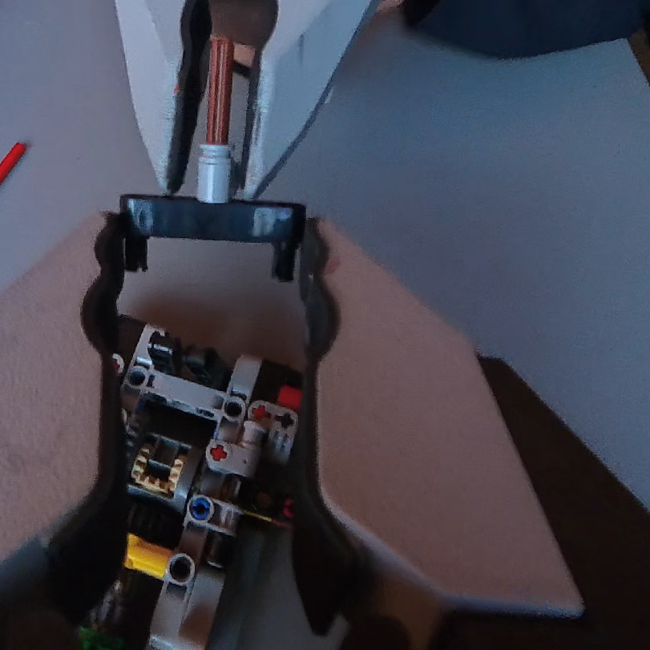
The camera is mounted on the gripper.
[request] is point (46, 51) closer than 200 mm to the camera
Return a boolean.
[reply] False
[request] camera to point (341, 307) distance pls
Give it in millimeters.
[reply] Roughly 105 mm
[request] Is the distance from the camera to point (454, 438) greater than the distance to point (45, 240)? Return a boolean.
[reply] False
